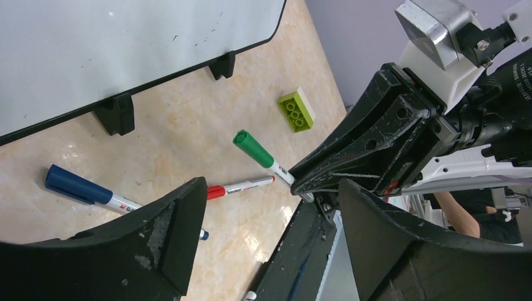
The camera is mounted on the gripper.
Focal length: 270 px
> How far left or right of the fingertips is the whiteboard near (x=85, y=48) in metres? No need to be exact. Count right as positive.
-0.11
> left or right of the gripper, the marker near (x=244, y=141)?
left
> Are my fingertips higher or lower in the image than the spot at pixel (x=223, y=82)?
lower
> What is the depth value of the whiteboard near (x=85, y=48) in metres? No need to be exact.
0.16
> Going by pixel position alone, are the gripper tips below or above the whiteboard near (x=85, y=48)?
below
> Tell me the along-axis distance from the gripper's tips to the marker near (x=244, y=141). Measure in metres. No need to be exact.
0.04
